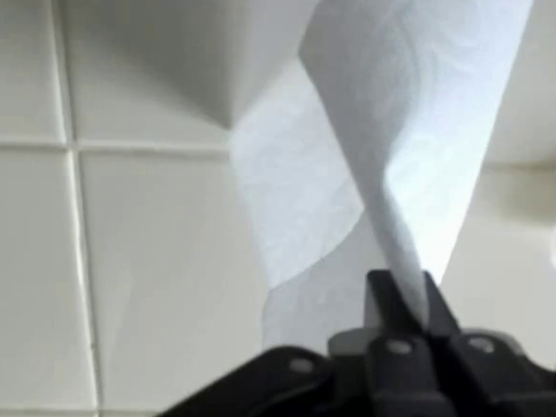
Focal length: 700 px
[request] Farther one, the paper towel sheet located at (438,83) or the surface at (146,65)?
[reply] surface at (146,65)
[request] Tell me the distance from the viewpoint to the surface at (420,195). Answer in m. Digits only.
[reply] 0.159
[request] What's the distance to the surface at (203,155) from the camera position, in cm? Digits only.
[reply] 30.3
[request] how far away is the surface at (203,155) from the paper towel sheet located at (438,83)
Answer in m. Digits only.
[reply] 0.166
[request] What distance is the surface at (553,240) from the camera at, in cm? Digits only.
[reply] 32.3
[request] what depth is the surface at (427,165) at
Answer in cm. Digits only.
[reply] 15.7
